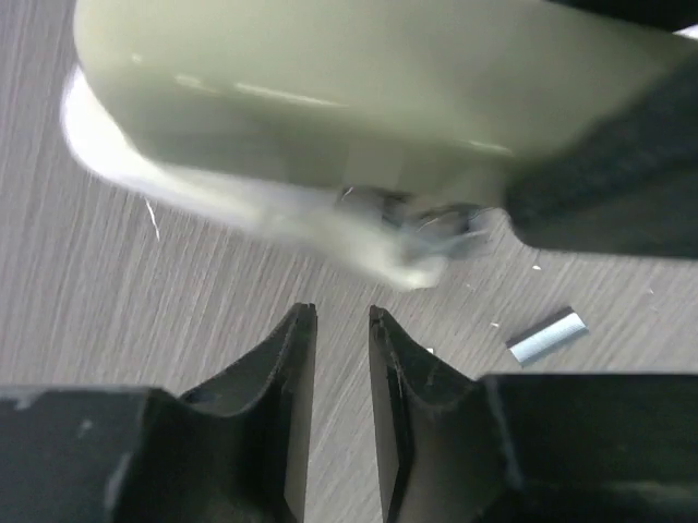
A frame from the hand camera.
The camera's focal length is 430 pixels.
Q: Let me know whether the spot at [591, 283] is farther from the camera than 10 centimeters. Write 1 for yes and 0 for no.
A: 1
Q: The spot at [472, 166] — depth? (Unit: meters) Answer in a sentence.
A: The distance from the camera to the spot at [472, 166] is 0.059 meters.
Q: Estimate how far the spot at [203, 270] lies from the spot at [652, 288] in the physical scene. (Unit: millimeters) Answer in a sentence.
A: The distance from the spot at [652, 288] to the spot at [203, 270] is 231 millimeters.
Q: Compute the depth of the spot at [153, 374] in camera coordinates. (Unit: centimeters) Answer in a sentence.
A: The spot at [153, 374] has a depth from the camera of 27.7 centimeters.
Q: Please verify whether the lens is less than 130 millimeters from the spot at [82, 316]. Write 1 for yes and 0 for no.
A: 0
